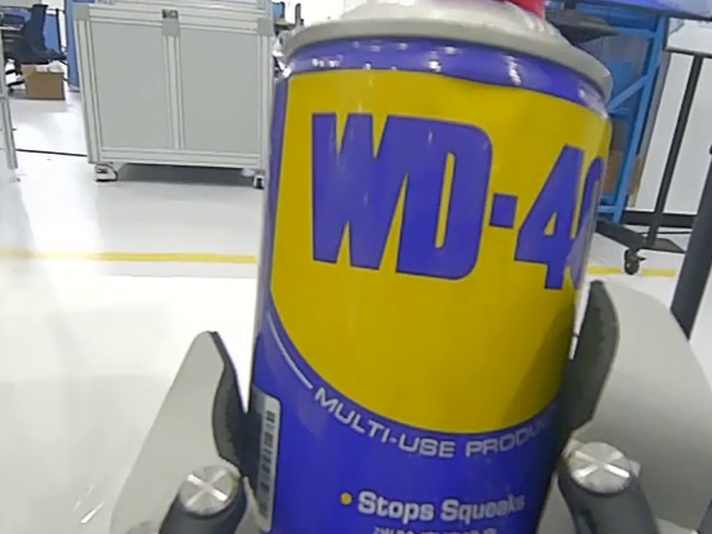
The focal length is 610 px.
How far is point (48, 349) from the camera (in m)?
0.35
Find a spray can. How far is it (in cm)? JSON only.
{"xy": [440, 129], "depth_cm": 8.3}
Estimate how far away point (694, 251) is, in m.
0.53
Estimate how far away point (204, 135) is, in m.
3.49
